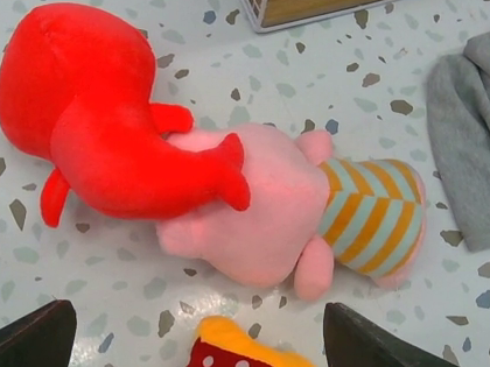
In this image, is the pink toy located at (323,210) less than 5 inches from the tips of the fingers?
no
